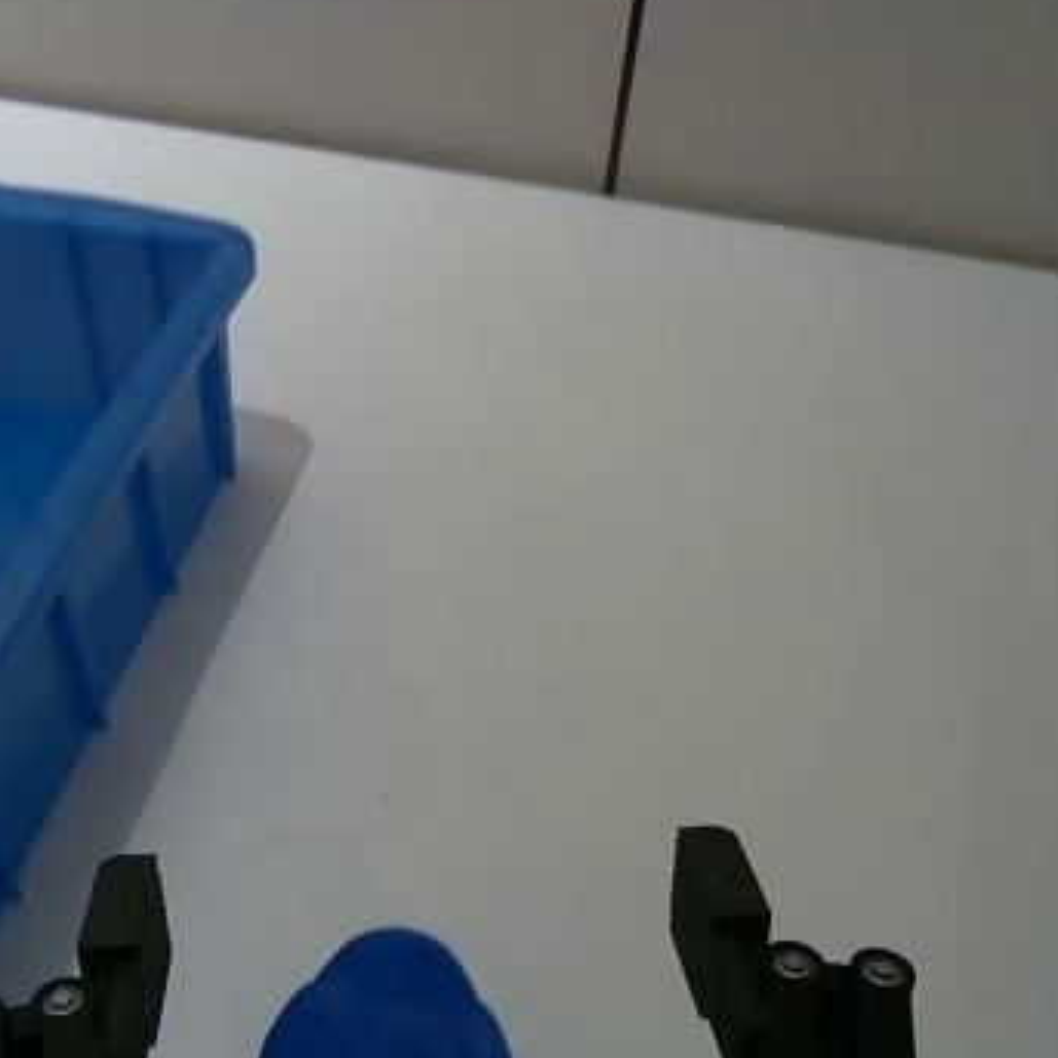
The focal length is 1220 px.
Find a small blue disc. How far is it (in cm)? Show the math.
Pixel: (390, 1044)
Edge pixels: (263, 1048), (495, 1020)
Apparent span = sqrt((495 - 263)^2 + (1048 - 1020)^2) = 234 px
True span: about 4.3 cm
Depth = focal length * true span / apparent span = 1220 * 4.3 / 234 = 22.4 cm
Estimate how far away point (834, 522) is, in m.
0.346
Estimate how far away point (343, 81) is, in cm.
47.3
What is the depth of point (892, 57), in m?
0.408
